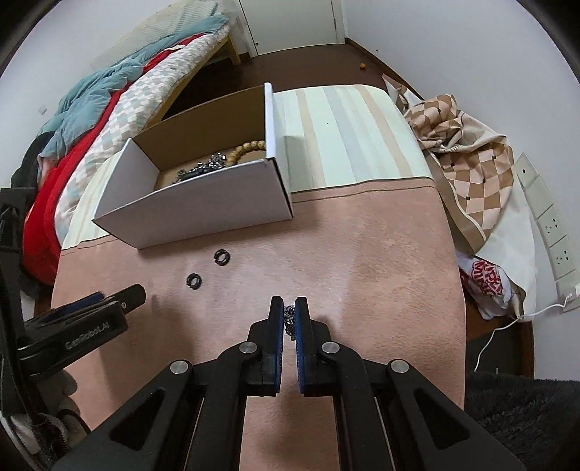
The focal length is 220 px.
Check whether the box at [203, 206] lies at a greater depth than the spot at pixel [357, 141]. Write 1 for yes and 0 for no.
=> 0
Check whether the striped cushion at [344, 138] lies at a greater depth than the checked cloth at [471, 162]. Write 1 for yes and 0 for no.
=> 0
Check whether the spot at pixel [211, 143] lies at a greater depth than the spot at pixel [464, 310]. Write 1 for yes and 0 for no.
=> 1
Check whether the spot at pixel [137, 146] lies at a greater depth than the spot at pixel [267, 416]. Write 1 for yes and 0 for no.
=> 1
